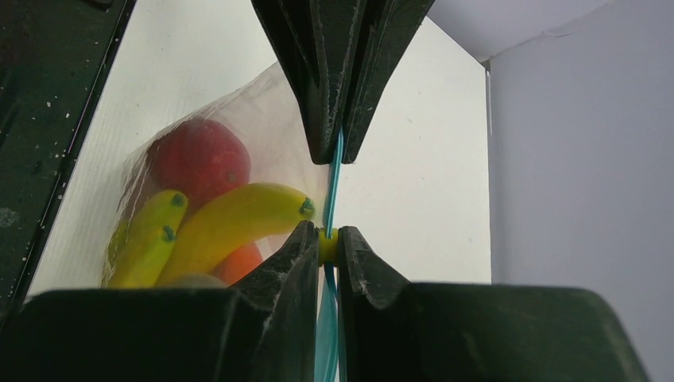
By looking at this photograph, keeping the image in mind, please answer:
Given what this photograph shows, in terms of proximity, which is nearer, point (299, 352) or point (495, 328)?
point (495, 328)

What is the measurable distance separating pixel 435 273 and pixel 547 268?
0.247 meters

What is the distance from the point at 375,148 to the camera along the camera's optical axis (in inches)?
21.25

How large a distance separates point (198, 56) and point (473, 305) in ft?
1.380

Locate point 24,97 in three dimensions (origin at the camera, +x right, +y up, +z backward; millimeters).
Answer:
(-257, 76, -281)

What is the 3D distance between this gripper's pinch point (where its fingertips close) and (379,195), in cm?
38.3

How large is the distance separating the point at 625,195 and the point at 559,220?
0.108 m

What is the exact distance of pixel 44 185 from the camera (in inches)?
11.04

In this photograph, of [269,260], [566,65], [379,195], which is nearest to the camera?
[269,260]

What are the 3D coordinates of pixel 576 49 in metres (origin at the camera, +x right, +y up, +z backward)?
(0.510, 0.294, -0.713)

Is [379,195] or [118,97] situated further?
[379,195]

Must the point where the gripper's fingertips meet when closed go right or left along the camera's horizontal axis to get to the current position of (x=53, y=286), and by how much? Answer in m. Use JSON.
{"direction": "left", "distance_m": 0.223}

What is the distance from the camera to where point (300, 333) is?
75 mm

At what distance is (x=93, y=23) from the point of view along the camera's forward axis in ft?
1.056

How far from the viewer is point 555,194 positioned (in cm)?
67.1

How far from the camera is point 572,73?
2.321 ft

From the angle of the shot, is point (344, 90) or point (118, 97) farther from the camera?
point (118, 97)

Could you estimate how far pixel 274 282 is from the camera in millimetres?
83

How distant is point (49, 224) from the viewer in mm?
278

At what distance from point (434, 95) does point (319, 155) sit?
59.4cm

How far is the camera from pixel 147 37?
352 millimetres

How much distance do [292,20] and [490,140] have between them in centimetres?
78.0

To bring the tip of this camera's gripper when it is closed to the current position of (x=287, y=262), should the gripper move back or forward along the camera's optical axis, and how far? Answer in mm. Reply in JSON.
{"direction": "back", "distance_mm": 52}

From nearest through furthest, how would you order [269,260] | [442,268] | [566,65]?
[269,260]
[442,268]
[566,65]

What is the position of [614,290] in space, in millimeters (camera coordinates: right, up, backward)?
(463, -166, -559)

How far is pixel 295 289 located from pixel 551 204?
2.419ft

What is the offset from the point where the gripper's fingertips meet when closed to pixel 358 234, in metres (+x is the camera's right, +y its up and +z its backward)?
(0.011, 0.002, 0.022)
